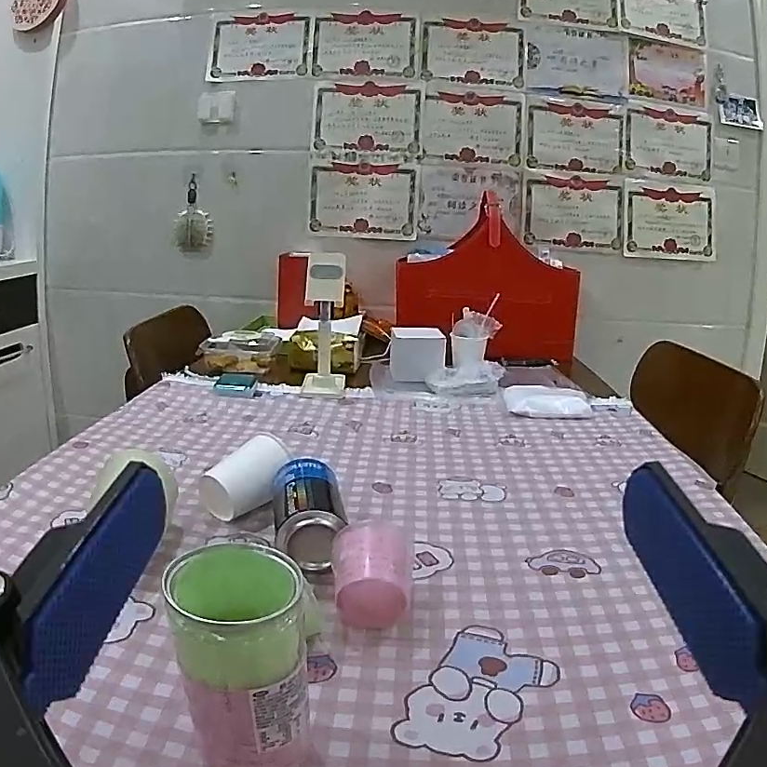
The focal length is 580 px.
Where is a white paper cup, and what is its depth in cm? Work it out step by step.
Pixel: (235, 486)
Endpoints: (228, 455), (262, 503)
Span in the image = sqrt((262 - 228)^2 + (503 - 455)^2) = 59 px
True span: about 5.8 cm
Distance = focal length * true span / span in the image = 580 * 5.8 / 59 = 57.0 cm
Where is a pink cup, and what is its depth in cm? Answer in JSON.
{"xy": [370, 553], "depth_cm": 40.5}
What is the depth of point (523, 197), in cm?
141.9
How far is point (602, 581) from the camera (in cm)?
44.7
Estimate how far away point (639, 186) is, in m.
1.395
